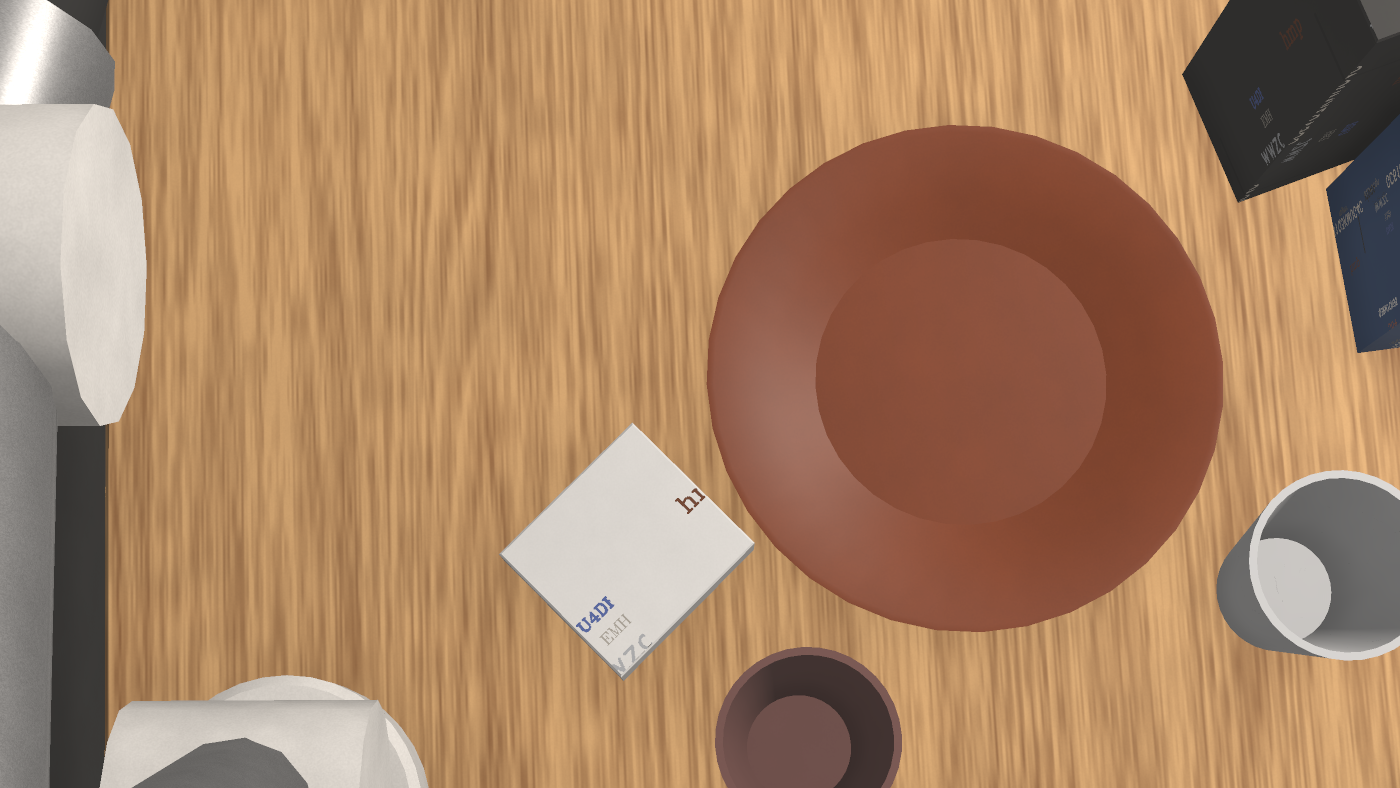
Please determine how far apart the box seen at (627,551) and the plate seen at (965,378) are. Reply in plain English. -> My estimate is 0.164 meters.
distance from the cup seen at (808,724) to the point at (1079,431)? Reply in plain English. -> Looks like 0.169 meters.
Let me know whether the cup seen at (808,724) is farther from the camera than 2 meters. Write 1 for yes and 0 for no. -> 0
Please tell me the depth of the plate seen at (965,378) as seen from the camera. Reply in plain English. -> Estimated at 0.963 meters.
